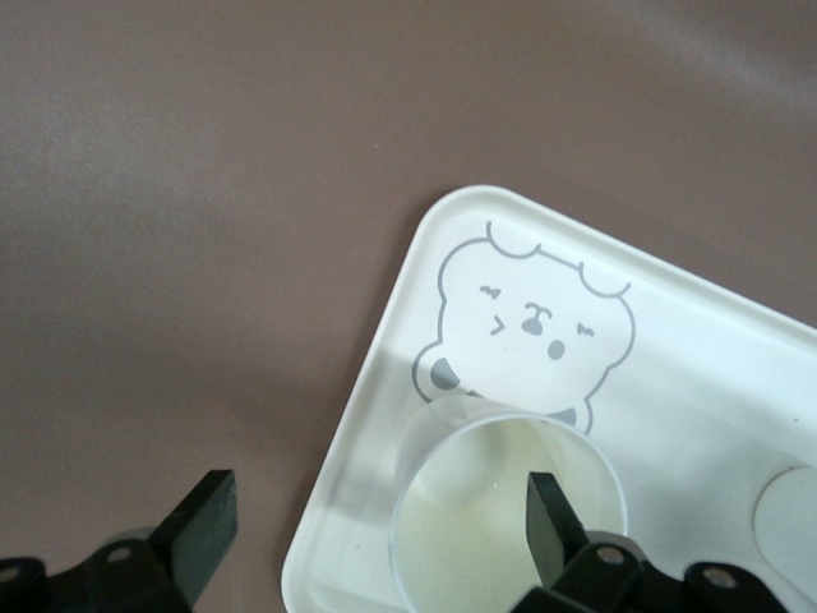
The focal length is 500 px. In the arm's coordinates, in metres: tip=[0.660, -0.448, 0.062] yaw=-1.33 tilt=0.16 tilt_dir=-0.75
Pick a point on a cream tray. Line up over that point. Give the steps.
Cream tray: pixel (384, 385)
Where the gripper would land: (372, 447)
Error right in the picture ≈ 0.006 m
Error up in the picture ≈ 0.028 m
Picture right, in the arm's axes = (cos(yaw), sin(yaw)) = (cos(-1.33), sin(-1.33)) = (0.238, -0.971)
Picture up, in the arm's axes = (-sin(yaw), cos(yaw)) = (0.971, 0.238)
Move = error right × picture right + error up × picture up = 0.006 × (0.238, -0.971) + 0.028 × (0.971, 0.238) = (0.029, 0.001) m
Target = tip + move = (0.660, -0.448) + (0.029, 0.001) = (0.689, -0.447) m
Distance to move = √(0.029² + 0.001²) = 0.029 m
Lined up before the move (within 0.02 m)? 0.029 ≥ 0.02, so no
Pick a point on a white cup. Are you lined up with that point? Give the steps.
White cup: pixel (479, 505)
Where the gripper would land: (372, 447)
Error right in the picture ≈ 0.049 m
Error up in the picture ≈ -0.028 m
Picture right, in the arm's axes = (cos(yaw), sin(yaw)) = (cos(-1.33), sin(-1.33)) = (0.238, -0.971)
Picture up, in the arm's axes = (-sin(yaw), cos(yaw)) = (0.971, 0.238)
Move = error right × picture right + error up × picture up = 0.049 × (0.238, -0.971) + (-0.028) × (0.971, 0.238) = (-0.016, -0.054) m
Target = tip + move = (0.660, -0.448) + (-0.016, -0.054) = (0.644, -0.502) m
Distance to move = √((-0.016)² + (-0.054)²) = 0.056 m
Lined up (within 0.02 m)? 0.056 ≥ 0.02, so no
